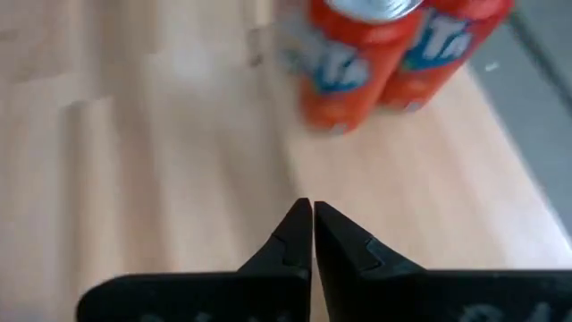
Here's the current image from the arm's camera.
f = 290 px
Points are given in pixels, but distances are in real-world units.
[INFO] distance the spot at [502, 199] to the spot at [540, 108]: 149.2 centimetres
[INFO] distance the spot at [510, 151] to the spot at [239, 102]: 25.9 centimetres
[INFO] distance the spot at [281, 47] to the spot at [20, 139]: 26.7 centimetres
[INFO] more distant: the spot at [239, 102] or the spot at [510, 151]: the spot at [239, 102]
